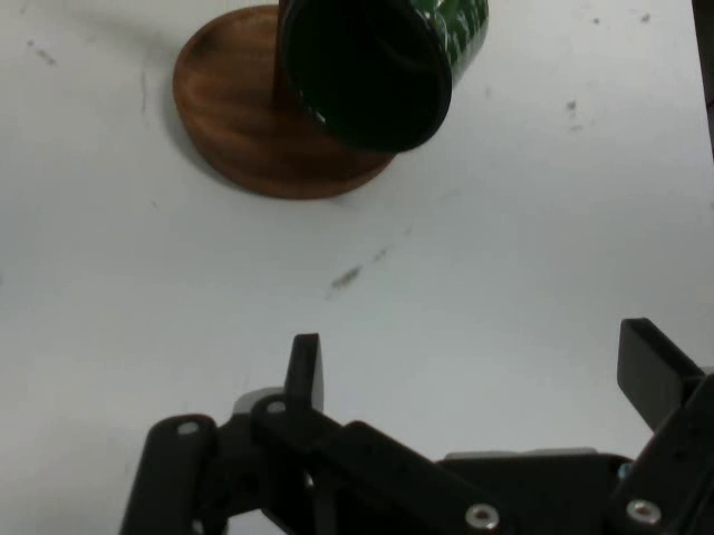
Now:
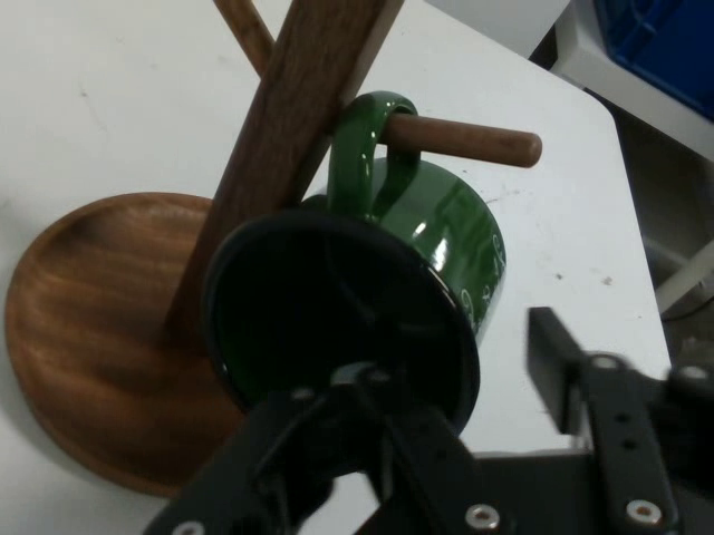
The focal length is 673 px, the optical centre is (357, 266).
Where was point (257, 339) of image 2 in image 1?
[324, 85]
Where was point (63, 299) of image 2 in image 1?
[206, 87]
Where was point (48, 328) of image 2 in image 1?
[202, 105]
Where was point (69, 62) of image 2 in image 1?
out of view
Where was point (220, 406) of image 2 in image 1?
[316, 142]
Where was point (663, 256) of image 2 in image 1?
out of view
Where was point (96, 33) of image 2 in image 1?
out of view
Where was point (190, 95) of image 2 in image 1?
out of view
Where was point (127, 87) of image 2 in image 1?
out of view
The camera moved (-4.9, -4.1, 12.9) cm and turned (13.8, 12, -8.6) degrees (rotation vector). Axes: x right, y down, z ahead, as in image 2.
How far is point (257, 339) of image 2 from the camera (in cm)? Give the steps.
Match in image 1: (324, 85)
Lens distortion: small
Corrected for the turn = (324, 85) rotated by (-13.8, -12, 8.6) degrees = (198, 235)
Disparity in y = 235 - 339 = -104 px
Pixels from centre = 235 - 266 = -31 px
Depth = (focal length * move down - pixels from centre * move ahead) / disparity = (673 * (-4.1) - (-31) * 12.9) / (-104) = (-2759.3 - (-399.9)) / (-104) = -2359.4 / (-104) = 22.7 cm
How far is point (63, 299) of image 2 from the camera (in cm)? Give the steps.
Match in image 1: (206, 87)
Lens distortion: small
Corrected for the turn = (206, 87) rotated by (-13.8, -12, 8.6) degrees = (76, 215)
Disparity in y = 215 - 299 = -84 px
Pixels from centre = 215 - 266 = -51 px
Depth = (focal length * move down - pixels from centre * move ahead) / disparity = (673 * (-4.1) - (-51) * 12.9) / (-84) = (-2759.3 - (-657.9)) / (-84) = -2101.4 / (-84) = 25.0 cm
